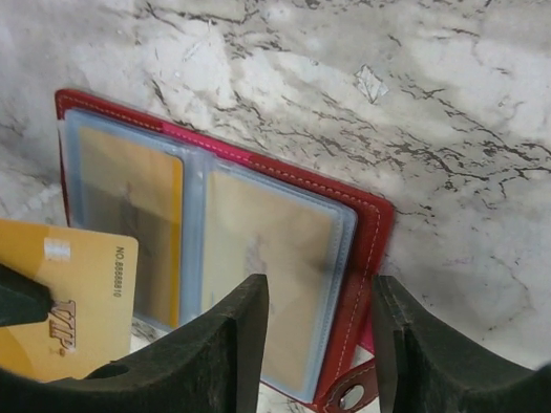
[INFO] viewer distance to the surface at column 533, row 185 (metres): 0.13
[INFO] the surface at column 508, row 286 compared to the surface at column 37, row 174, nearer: surface at column 508, row 286
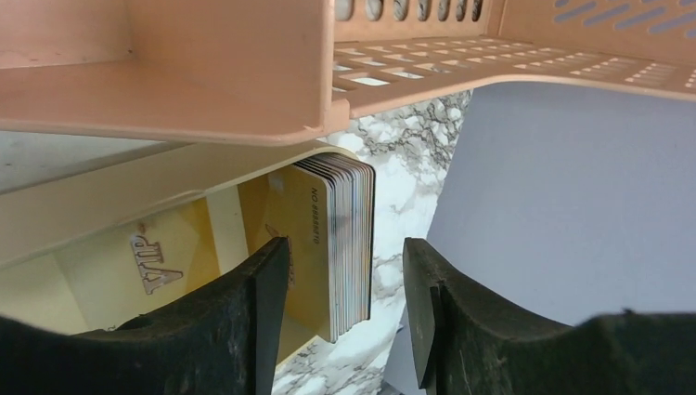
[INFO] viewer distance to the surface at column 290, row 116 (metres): 0.09
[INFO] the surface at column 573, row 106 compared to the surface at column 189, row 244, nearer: surface at column 189, row 244
